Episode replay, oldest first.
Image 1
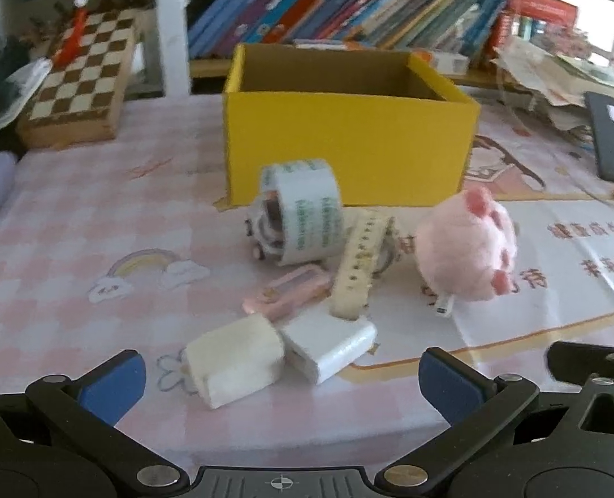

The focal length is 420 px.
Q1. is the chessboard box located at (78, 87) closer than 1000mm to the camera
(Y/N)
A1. Y

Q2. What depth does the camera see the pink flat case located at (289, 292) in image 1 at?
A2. Roughly 308mm.

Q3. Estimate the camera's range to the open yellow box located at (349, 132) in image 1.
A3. About 371mm from the camera.

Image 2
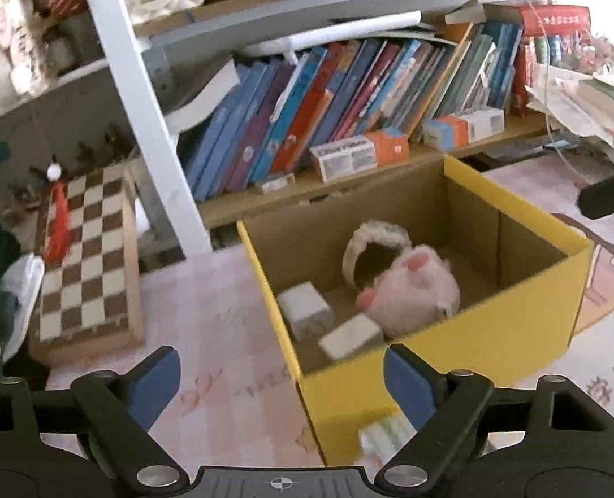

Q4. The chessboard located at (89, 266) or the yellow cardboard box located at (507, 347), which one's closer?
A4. The yellow cardboard box is nearer the lens.

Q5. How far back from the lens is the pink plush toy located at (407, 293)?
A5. It's roughly 347mm from the lens.

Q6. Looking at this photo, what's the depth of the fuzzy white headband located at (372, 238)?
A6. About 414mm from the camera.

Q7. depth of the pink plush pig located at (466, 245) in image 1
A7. It's about 290mm away.

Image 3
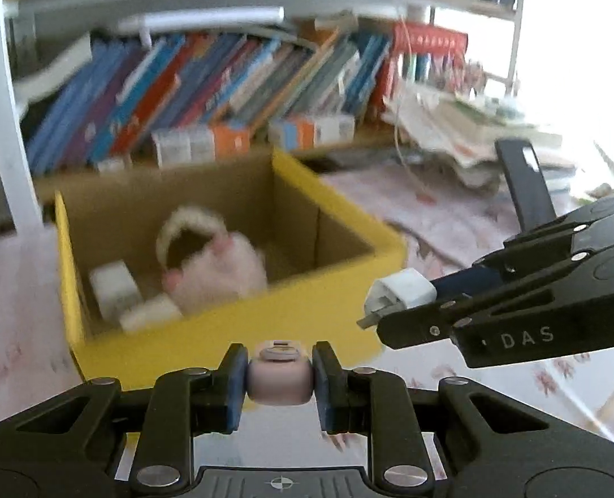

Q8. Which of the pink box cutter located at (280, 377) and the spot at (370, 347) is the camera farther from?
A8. The spot at (370, 347), it's more distant.

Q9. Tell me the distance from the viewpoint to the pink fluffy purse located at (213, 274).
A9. Looks like 340mm.

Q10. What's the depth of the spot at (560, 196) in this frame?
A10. It's roughly 695mm from the lens.

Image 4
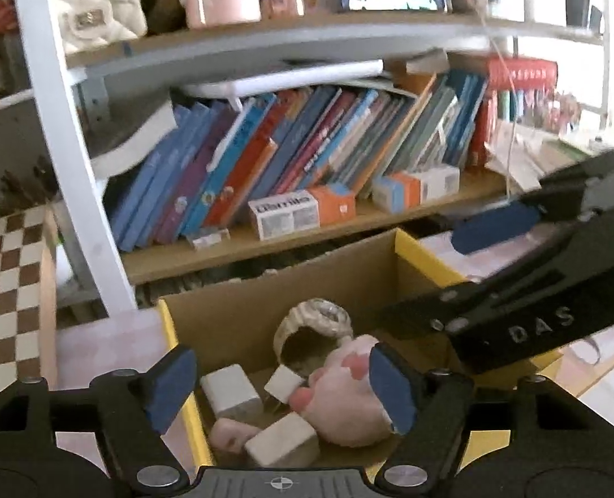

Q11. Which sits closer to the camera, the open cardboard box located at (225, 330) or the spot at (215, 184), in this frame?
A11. The open cardboard box located at (225, 330) is closer.

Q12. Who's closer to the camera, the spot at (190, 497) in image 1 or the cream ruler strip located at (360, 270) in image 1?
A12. I'd say the spot at (190, 497) in image 1.

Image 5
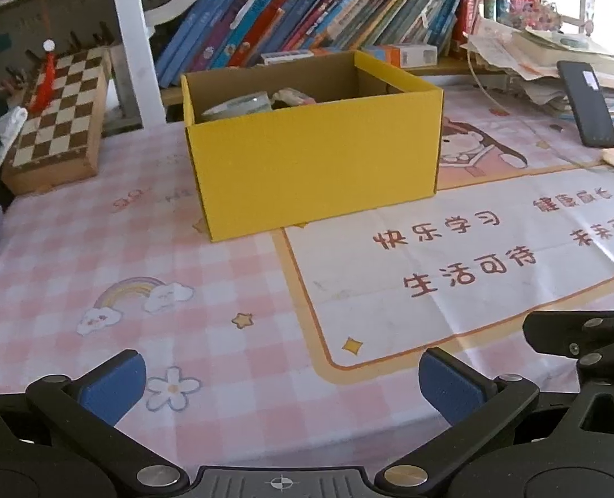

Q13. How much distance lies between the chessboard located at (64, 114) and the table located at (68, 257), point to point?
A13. My estimate is 285mm.

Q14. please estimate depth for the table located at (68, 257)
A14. Roughly 390mm.

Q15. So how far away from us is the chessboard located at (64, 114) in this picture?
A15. Somewhere near 538mm.

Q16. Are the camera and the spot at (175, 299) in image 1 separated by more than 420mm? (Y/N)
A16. N

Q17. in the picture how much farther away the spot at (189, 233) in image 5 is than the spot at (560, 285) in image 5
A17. 91mm farther.

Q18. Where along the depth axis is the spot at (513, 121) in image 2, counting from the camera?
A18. About 690mm.

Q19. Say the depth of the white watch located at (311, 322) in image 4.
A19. 368mm or so.

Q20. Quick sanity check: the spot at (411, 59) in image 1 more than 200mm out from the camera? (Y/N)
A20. Y

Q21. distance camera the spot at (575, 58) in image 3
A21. The depth is 713mm.

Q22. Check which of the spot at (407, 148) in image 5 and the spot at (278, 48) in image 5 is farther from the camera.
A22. The spot at (278, 48) in image 5.

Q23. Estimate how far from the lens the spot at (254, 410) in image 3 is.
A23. Roughly 313mm from the viewpoint.

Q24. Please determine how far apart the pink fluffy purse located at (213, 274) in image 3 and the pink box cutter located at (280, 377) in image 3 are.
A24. Somewhere around 226mm.

